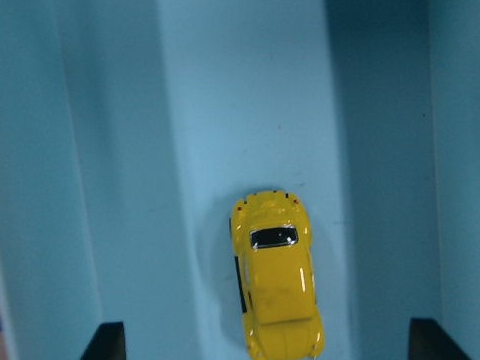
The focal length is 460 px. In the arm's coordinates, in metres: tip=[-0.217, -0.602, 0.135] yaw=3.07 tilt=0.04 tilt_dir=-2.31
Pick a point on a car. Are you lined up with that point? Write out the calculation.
Car: at (271, 235)
Going straight down, the gripper lands at: (248, 260)
Error right in the image ≈ 0.013 m
Error up in the image ≈ 0.013 m
Image right, in the arm's axes = (cos(yaw), sin(yaw)) = (cos(3.07), sin(3.07)) = (-0.997, 0.072)
Image up, in the arm's axes = (-sin(yaw), cos(yaw)) = (-0.072, -0.997)
Move = error right × image right + error up × image up = 0.013 × (-0.997, 0.072) + 0.013 × (-0.072, -0.997) = (-0.014, -0.012) m
Goal = tip + move = (-0.217, -0.602) + (-0.014, -0.012) = (-0.231, -0.614) m
Distance to move = √((-0.014)² + (-0.012)²) = 0.018 m
Lined up (within 0.02 m)? 0.018 < 0.02, so yes
